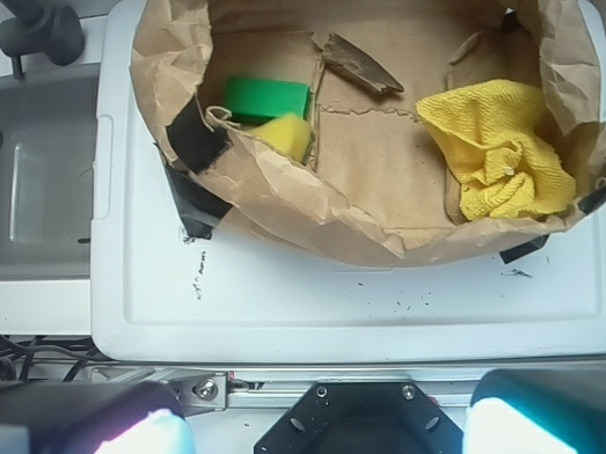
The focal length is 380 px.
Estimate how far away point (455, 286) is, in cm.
28.2
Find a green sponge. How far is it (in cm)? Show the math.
Location: (256, 100)
Opposite edges: (224, 97), (307, 106)
Apparent span = √((307 − 224)² + (106 − 97)²) = 83 px
Physical span ≈ 6.3 cm
Depth = focal length × physical span / apparent span = 380 × 6.3 / 83 = 28.8 cm
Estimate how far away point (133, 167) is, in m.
0.29
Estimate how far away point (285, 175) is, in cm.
16.4
